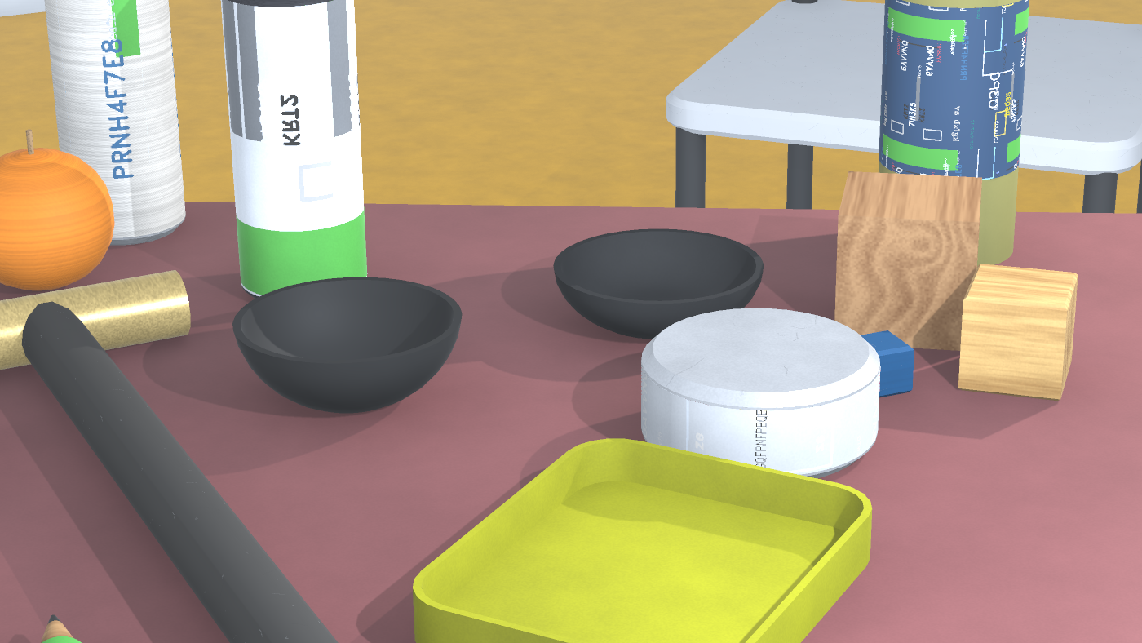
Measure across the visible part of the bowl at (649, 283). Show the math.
Physical span: about 8.0 cm
Edge pixels: (560, 288), (761, 279)
Span in pixels = sqrt((761 - 560)^2 + (288 - 279)^2) = 201 px
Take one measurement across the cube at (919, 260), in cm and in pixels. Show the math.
Physical span: about 5.4 cm
Edge pixels: (837, 256), (976, 264)
Span in pixels = sqrt((976 - 837)^2 + (264 - 256)^2) = 139 px
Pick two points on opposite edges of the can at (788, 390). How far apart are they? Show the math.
Physical span: about 8.5 cm
Edge pixels: (641, 359), (877, 409)
Span in pixels = sqrt((877 - 641)^2 + (409 - 359)^2) = 241 px
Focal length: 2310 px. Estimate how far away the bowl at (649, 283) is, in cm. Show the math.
Depth = focal length * physical span / span in pixels = 2310 * 8.0 / 201 = 91.9 cm
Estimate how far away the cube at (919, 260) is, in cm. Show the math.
Depth = focal length * physical span / span in pixels = 2310 * 5.4 / 139 = 89.7 cm
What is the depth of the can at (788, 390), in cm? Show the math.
Depth = focal length * physical span / span in pixels = 2310 * 8.5 / 241 = 81.5 cm
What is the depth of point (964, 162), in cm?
97.1
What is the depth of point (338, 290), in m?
0.903
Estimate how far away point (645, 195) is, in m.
3.294
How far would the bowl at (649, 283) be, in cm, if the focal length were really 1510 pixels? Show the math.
Depth = focal length * physical span / span in pixels = 1510 * 8.0 / 201 = 60.1 cm
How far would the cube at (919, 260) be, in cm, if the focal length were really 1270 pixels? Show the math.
Depth = focal length * physical span / span in pixels = 1270 * 5.4 / 139 = 49.3 cm
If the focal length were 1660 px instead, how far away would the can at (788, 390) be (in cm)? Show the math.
Depth = focal length * physical span / span in pixels = 1660 * 8.5 / 241 = 58.5 cm
